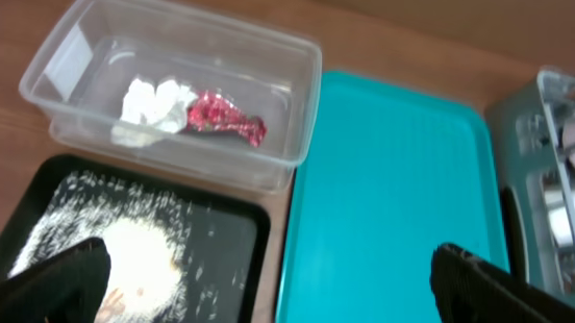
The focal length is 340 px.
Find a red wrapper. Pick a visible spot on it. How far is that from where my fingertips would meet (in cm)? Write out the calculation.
Where the fingertips would meet: pixel (268, 256), depth ~ 9.5 cm
Red wrapper: pixel (214, 115), depth ~ 45.4 cm
Ahead = object depth - fingertip depth = 45.4 - 9.5 = 35.9 cm
Right of the fingertips ~ -7.7 cm
Down from the fingertips ~ -6.2 cm
Straight-line distance = sqrt(ahead**2 + right**2 + down**2) = sqrt(35.9**2 + (-7.7)**2 + (-6.2)**2) = 37.2 cm
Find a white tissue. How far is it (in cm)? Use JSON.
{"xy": [156, 107], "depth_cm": 43.3}
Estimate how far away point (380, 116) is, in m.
0.543
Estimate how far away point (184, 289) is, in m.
0.379
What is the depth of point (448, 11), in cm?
62.4
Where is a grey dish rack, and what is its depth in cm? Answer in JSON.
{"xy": [558, 99], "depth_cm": 54.7}
